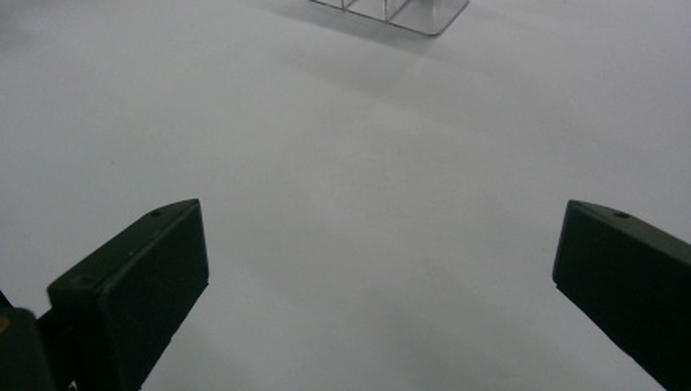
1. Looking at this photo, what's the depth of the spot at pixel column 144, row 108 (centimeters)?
25.7 cm
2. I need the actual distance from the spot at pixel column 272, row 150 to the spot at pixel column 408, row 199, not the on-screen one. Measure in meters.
0.089 m
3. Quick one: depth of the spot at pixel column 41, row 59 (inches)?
12.2 in
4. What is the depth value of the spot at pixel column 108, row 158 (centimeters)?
23.4 cm
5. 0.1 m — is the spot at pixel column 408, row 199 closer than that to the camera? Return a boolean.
false
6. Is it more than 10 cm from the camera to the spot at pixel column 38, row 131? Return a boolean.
true
